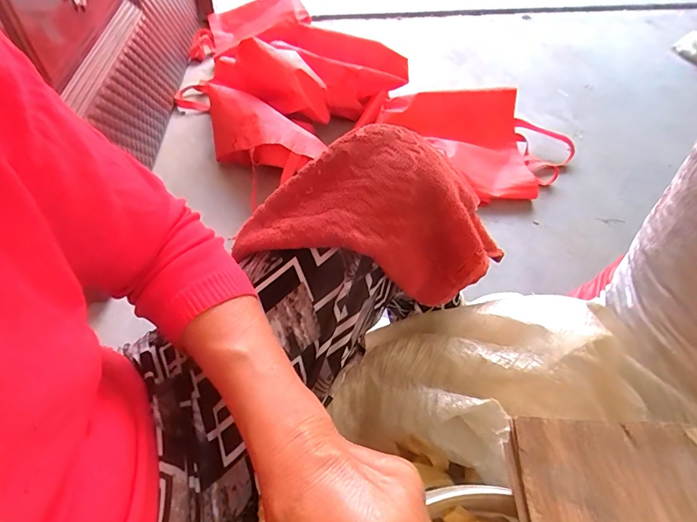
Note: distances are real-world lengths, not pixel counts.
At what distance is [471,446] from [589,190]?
0.88 meters

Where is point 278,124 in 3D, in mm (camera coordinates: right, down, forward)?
(-160, -314, 985)

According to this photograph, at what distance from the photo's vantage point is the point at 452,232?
388 millimetres

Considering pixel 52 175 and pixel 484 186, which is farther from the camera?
pixel 484 186

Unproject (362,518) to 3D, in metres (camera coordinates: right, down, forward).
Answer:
(0.007, 0.130, 0.216)

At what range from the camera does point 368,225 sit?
1.198ft

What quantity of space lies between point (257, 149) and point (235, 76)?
1.015 feet

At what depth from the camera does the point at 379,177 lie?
1.246 ft

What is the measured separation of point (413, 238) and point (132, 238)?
222mm

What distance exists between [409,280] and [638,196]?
3.276ft

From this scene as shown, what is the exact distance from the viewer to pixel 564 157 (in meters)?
1.24

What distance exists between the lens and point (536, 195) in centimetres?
104.5

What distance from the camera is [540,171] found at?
1124 millimetres

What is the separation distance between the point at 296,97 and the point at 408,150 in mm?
787

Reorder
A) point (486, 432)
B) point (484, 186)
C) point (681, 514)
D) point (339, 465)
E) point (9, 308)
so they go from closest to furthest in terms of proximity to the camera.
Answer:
point (9, 308)
point (339, 465)
point (681, 514)
point (486, 432)
point (484, 186)

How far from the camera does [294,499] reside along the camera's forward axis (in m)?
0.23

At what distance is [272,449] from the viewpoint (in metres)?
0.24

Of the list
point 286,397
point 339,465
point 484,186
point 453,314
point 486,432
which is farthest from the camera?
point 484,186

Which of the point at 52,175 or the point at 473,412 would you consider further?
the point at 473,412

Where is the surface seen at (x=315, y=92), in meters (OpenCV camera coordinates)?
(-0.088, -0.443, 1.121)

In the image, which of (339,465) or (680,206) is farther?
(680,206)

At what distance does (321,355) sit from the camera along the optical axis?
358mm

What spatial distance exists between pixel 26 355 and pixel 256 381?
0.12m
